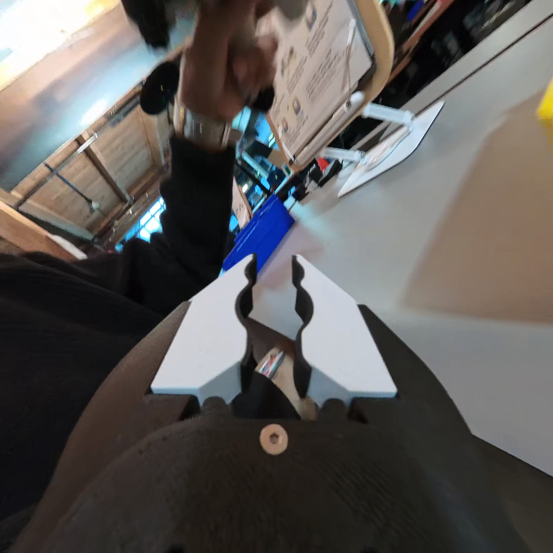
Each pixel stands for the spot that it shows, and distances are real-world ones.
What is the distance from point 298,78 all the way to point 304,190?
1.939 ft

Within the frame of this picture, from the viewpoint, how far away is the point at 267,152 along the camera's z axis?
2959 mm

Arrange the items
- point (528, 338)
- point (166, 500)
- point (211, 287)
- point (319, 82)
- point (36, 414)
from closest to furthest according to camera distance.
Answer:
point (166, 500)
point (211, 287)
point (528, 338)
point (36, 414)
point (319, 82)

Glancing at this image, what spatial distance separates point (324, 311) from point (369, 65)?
0.43m

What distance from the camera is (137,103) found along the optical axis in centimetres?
353.4

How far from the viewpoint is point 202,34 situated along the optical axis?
0.643 feet

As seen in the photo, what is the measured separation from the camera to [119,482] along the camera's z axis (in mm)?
44

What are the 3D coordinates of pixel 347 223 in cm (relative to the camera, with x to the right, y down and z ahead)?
(13.8, -10.2, 45.5)

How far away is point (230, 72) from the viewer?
0.23 metres

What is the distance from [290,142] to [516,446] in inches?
23.92

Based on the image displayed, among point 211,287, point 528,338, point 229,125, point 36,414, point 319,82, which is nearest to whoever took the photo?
point 211,287

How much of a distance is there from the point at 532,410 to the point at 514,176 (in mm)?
203

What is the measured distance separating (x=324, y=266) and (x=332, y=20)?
1.228ft

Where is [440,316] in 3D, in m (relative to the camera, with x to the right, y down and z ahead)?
(0.126, 0.031, 0.181)

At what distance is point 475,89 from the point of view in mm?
394

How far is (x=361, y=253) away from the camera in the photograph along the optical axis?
0.34 metres

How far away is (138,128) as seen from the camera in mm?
4475

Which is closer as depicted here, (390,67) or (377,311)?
(377,311)

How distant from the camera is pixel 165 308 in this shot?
0.36 m

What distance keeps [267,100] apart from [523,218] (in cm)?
26.0

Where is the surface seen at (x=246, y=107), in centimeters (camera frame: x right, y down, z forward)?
(-3.3, -18.6, 26.0)

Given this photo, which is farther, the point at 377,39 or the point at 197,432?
the point at 377,39

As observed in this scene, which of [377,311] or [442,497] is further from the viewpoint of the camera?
[377,311]
